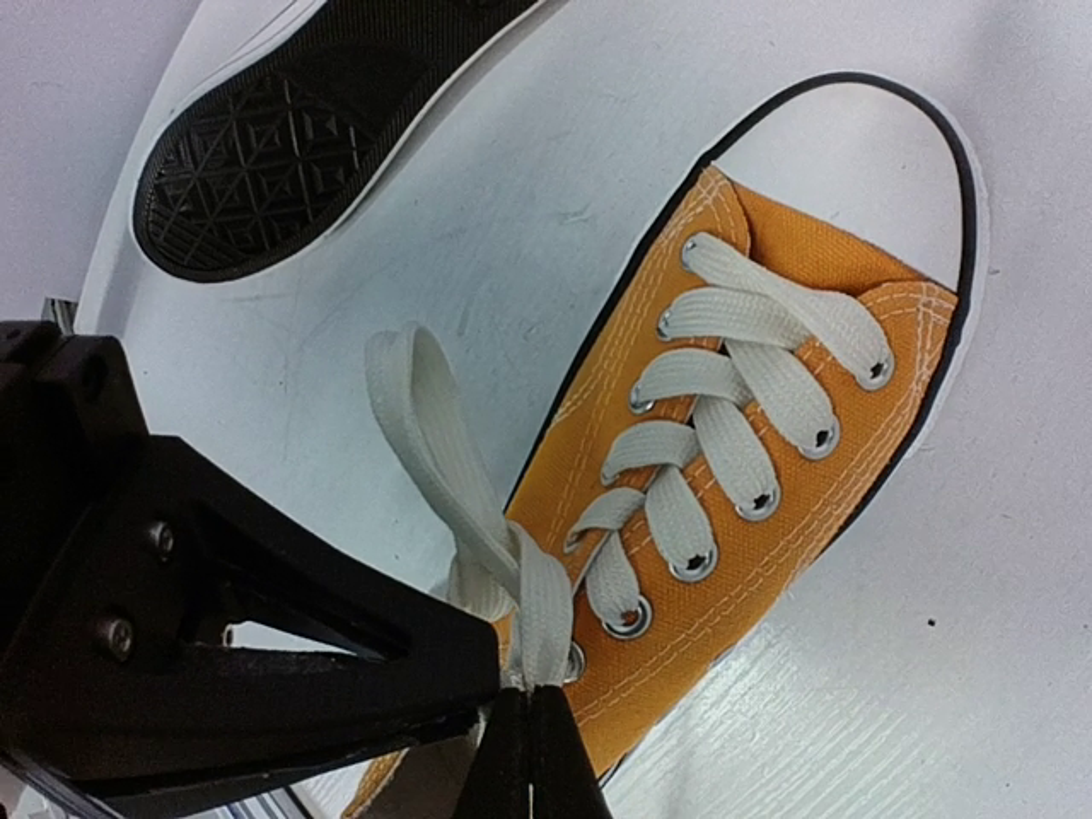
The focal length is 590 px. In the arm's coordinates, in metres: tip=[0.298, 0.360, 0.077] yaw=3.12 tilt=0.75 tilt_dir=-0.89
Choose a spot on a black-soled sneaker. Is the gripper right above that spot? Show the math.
Black-soled sneaker: at (289, 137)
Spot straight below the gripper: (588, 675)
Offset right in the image: about -0.131 m
Offset up in the image: about 0.166 m
Image right, in the arm's axes = (cos(yaw), sin(yaw)) = (cos(3.12), sin(3.12)) = (-1.000, 0.022)
Image up, in the arm's axes = (-sin(yaw), cos(yaw)) = (-0.022, -1.000)
Move = offset right * image right + offset up * image up = -0.131 * (-1.000, 0.022) + 0.166 * (-0.022, -1.000) = (0.127, -0.169) m
Target = tip + move = (0.298, 0.360) + (0.127, -0.169) = (0.425, 0.191) m
Distance to move = sqrt(0.127^2 + (-0.169)^2) = 0.211 m
Lined up (within 0.02 m)? 0.211 >= 0.02, so no
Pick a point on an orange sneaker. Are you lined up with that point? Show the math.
Orange sneaker: at (753, 427)
Spot straight below the gripper: (588, 675)
Offset right in the image: about 0.030 m
Offset up in the image: about 0.049 m
Image right, in the arm's axes = (cos(yaw), sin(yaw)) = (cos(3.12), sin(3.12)) = (-1.000, 0.022)
Image up, in the arm's axes = (-sin(yaw), cos(yaw)) = (-0.022, -1.000)
Move = offset right * image right + offset up * image up = 0.030 * (-1.000, 0.022) + 0.049 * (-0.022, -1.000) = (-0.031, -0.048) m
Target = tip + move = (0.298, 0.360) + (-0.031, -0.048) = (0.267, 0.312) m
Distance to move = sqrt((-0.031)^2 + (-0.048)^2) = 0.057 m
Lined up (within 0.02 m)? 0.057 >= 0.02, so no
